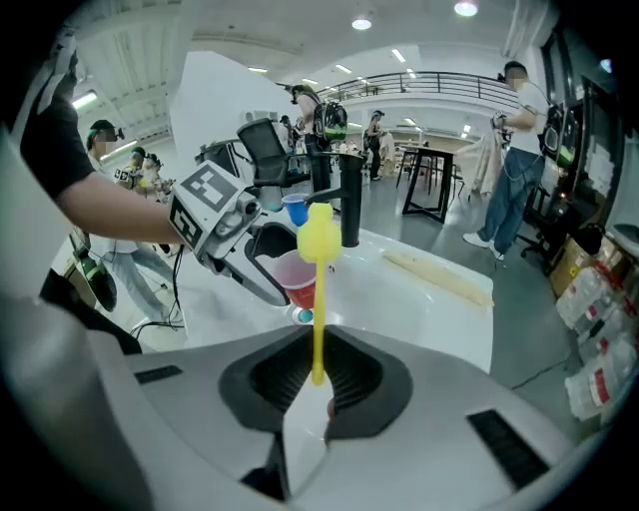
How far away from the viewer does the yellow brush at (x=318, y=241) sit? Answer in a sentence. The range from the camera to the yellow brush at (x=318, y=241) is 13.3 centimeters.
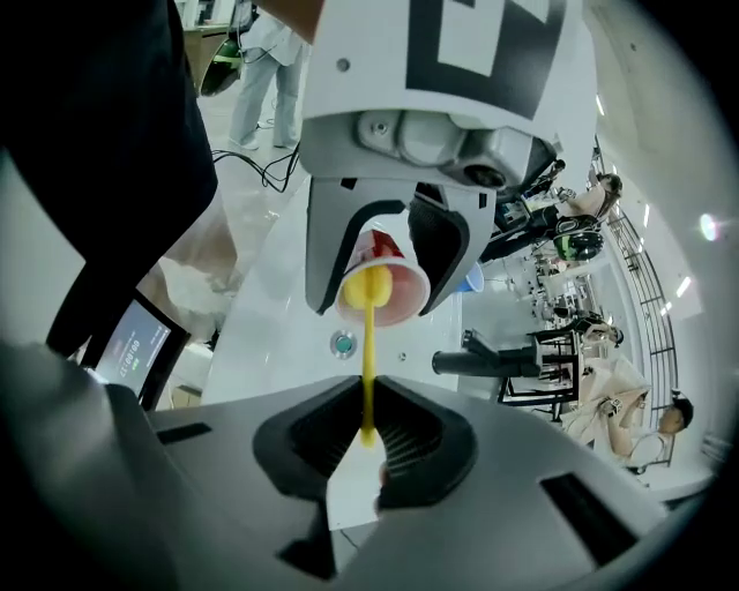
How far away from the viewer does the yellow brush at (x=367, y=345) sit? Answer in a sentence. The range from the camera to the yellow brush at (x=367, y=345) is 10.9 centimeters.
